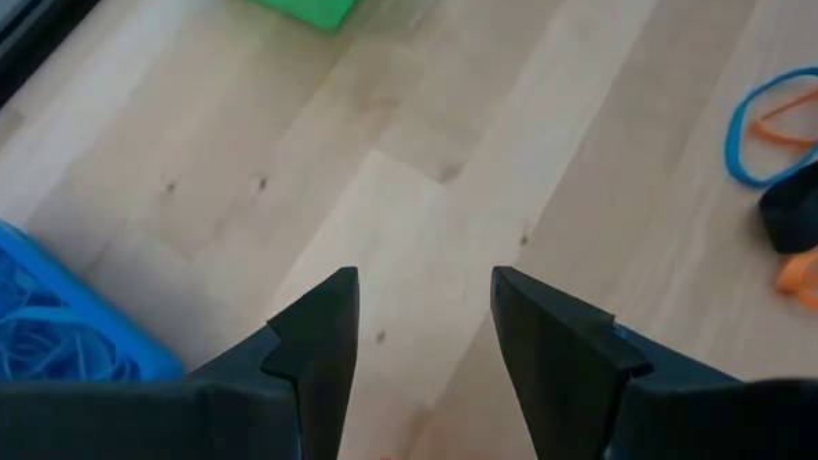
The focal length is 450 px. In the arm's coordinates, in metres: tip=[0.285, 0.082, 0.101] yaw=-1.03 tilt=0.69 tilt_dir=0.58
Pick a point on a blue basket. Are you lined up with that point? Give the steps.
Blue basket: pixel (69, 340)
Where the gripper would land if lowered straight down: (412, 333)
Gap right in the image ≈ -0.166 m
Gap up in the image ≈ -0.004 m
Image right, in the arm's axes = (cos(yaw), sin(yaw)) = (cos(-1.03), sin(-1.03)) = (0.515, -0.857)
Image up, in the arm's axes = (-sin(yaw), cos(yaw)) = (0.857, 0.515)
Move = gap right × image right + gap up × image up = -0.166 × (0.515, -0.857) + (-0.004) × (0.857, 0.515) = (-0.089, 0.140) m
Target = tip + move = (0.285, 0.082) + (-0.089, 0.140) = (0.196, 0.222) m
Length of the move = √((-0.089)² + 0.140²) = 0.166 m
Lined up (within 0.02 m)? 0.166 ≥ 0.02, so no
